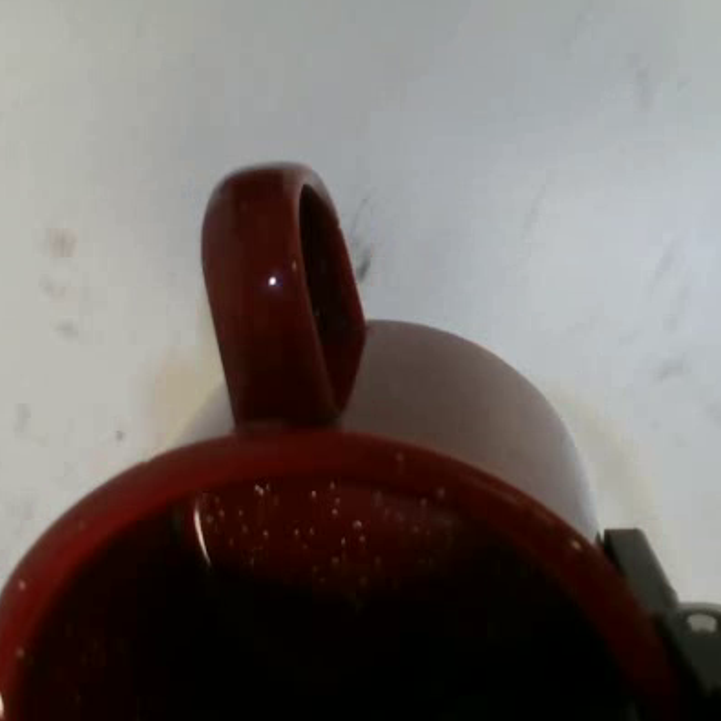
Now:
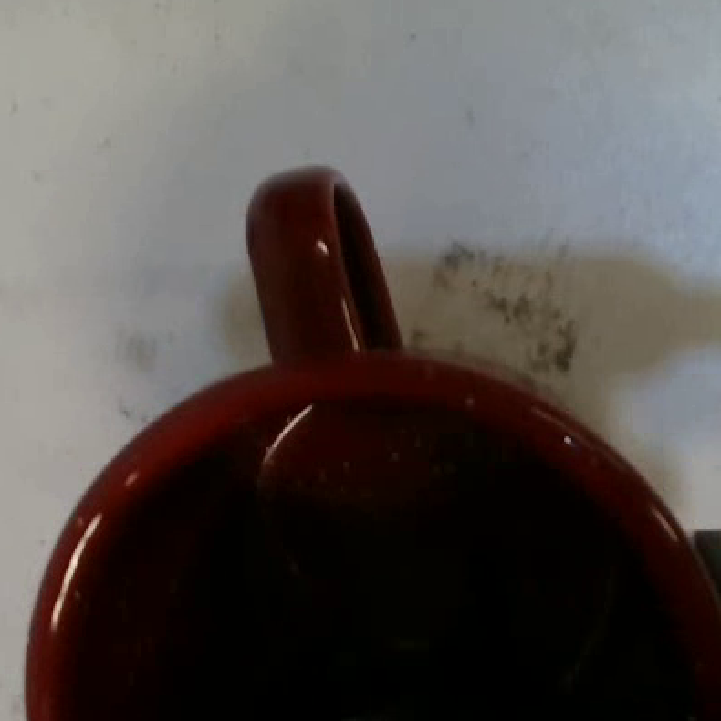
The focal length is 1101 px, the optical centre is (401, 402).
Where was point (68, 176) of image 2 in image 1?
[22, 113]
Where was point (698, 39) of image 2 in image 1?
[460, 64]
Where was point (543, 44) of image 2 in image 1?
[360, 56]
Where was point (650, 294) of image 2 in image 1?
[421, 231]
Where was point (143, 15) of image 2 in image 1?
[87, 8]
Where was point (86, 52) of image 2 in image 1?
[45, 28]
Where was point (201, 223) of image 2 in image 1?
[115, 155]
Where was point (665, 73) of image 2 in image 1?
[438, 84]
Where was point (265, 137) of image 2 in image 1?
[166, 100]
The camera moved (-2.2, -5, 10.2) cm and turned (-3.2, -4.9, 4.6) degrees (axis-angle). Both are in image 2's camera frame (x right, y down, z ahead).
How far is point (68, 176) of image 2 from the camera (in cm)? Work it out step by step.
Same point in image 1: (22, 113)
Lens distortion: small
Without the rotation = (22, 113) rotated by (3.2, 4.9, -4.6) degrees = (96, 82)
Shift in y = 82 - 176 = -94 px
Pixels from centre = 82 - 402 = -320 px
Depth = (focal length * move down - pixels from centre * move ahead) / shift = (1101 * (-5) - (-320) * 10.2) / (-94) = (-5505 - (-3264)) / (-94) = -2241 / (-94) = 23.8 cm
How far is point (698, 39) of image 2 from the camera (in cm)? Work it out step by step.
Same point in image 1: (460, 64)
Lens distortion: small
Without the rotation = (460, 64) rotated by (3.2, 4.9, -4.6) degrees = (526, -15)
Shift in x = 526 - 698 = -172 px
Pixels from centre = 526 - 401 = 125 px
Depth = (focal length * move right - pixels from centre * move ahead) / shift = (1101 * (-2.2) - 125 * 10.2) / (-172) = (-2422.2 - 1275) / (-172) = -3697.2 / (-172) = 21.5 cm
